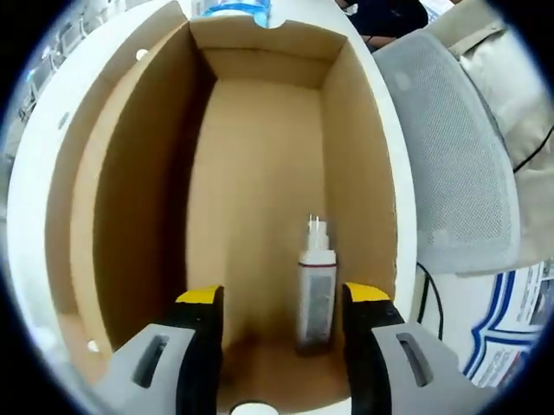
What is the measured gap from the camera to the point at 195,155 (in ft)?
0.497

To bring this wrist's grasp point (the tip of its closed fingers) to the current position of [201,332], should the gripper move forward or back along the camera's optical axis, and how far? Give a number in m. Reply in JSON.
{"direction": "back", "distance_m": 0.066}

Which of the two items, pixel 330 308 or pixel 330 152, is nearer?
pixel 330 308

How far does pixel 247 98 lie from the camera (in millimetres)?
172

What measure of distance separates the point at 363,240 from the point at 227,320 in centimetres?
13.1

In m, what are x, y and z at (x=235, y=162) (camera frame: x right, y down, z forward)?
(-0.044, -0.040, 0.158)

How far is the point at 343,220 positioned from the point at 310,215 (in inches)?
1.34

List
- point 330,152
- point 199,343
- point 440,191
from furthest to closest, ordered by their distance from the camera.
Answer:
point 440,191, point 330,152, point 199,343

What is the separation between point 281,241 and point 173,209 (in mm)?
98

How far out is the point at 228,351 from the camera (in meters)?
0.126

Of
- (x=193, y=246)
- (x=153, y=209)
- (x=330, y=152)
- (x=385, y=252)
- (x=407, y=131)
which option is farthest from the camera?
(x=407, y=131)

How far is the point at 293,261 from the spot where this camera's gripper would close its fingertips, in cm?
3.2

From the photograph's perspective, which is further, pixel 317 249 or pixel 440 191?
pixel 440 191

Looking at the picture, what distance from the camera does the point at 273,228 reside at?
0.156 m

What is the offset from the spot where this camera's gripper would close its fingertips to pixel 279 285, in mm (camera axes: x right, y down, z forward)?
(-1, 19, 24)

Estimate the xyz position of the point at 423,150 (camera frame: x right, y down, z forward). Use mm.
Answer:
(223, -88, 218)

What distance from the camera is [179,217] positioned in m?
0.139

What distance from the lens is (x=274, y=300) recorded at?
14.5 centimetres

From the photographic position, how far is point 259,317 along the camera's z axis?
14.0 cm

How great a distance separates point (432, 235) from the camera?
0.190 m

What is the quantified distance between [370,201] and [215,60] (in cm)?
20.1

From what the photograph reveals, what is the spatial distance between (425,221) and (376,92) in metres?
0.213

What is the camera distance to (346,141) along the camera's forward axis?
134mm

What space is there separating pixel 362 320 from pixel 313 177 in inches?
5.26

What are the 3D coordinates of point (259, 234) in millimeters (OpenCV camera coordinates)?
(-21, 24, 153)

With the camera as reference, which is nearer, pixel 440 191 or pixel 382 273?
pixel 382 273

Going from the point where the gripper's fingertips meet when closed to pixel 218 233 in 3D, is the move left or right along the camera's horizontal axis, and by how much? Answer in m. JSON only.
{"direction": "left", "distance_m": 0.052}
